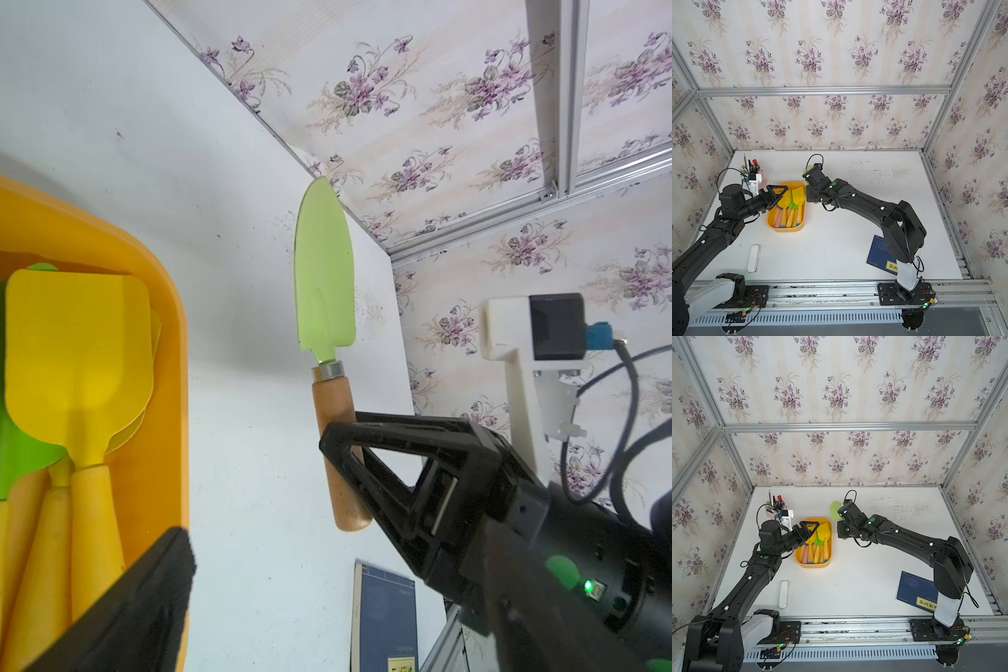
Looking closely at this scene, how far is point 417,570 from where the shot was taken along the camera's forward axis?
0.182 metres

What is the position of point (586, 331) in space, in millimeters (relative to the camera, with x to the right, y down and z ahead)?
(121, -2, 178)

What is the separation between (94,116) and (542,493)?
0.375 m

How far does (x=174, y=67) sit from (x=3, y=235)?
283mm

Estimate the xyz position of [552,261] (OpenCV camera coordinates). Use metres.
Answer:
(0.473, -0.153, 0.806)

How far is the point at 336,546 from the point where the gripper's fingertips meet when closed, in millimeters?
393

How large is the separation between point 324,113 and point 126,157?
1.134 feet

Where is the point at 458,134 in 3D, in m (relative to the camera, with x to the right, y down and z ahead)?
(0.212, -0.325, 0.637)

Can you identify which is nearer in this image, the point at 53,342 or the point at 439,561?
the point at 439,561

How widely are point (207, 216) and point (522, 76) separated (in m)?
0.504

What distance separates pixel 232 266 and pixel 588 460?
0.755 m

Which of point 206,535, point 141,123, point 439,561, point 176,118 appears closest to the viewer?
point 439,561

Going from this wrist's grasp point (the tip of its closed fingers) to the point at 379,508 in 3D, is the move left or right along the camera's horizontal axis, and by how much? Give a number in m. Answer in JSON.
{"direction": "right", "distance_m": 0.020}

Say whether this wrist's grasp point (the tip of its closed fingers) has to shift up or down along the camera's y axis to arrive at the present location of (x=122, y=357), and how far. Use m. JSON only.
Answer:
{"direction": "up", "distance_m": 0.037}

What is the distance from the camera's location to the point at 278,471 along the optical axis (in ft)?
1.263

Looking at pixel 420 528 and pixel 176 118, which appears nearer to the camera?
pixel 420 528

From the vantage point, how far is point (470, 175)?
2.424 feet

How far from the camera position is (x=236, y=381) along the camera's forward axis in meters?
0.359

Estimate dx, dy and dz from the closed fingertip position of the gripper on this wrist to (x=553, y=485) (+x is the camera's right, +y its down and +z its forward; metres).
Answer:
(0.103, 0.018, 0.084)

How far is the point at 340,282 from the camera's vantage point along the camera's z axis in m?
0.230

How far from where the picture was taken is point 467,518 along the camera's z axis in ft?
0.571

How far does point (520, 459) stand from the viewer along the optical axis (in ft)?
0.582

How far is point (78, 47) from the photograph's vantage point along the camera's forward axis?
0.292m

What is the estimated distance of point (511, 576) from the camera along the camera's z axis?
0.084 meters

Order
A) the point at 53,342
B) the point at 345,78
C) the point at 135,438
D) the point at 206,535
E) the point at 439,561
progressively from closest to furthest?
the point at 439,561, the point at 53,342, the point at 135,438, the point at 206,535, the point at 345,78

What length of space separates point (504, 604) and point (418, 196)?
78.7cm

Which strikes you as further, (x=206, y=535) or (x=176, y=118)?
(x=176, y=118)
